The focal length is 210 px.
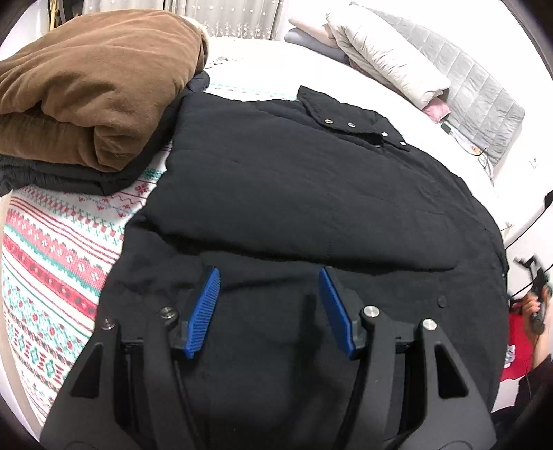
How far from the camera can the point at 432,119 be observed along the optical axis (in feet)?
2.854

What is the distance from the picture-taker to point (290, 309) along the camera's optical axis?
121 millimetres

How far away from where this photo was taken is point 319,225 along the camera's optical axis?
153 mm

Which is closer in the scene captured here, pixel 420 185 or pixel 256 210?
pixel 256 210

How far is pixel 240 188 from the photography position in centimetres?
15.1

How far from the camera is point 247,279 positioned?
12.6 centimetres

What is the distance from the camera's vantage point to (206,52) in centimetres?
30.3

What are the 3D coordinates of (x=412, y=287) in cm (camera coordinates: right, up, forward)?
(13.0, -6.2, 15.6)

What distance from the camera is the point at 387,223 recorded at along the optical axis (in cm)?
18.1

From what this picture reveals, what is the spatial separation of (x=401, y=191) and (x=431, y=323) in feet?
0.686

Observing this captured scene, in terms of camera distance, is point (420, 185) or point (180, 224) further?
point (420, 185)

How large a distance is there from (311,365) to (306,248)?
0.077 meters

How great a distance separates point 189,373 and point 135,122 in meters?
0.158

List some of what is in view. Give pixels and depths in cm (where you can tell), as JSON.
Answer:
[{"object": "folded brown garment", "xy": [93, 80]}, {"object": "large black padded coat", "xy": [311, 194], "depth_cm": 17.1}]

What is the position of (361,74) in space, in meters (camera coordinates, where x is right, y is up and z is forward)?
(0.552, 0.884, 0.978)

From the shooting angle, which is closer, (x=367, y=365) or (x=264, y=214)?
(x=367, y=365)

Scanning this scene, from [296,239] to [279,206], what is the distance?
0.088 feet

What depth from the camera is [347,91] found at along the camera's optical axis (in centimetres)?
59.4
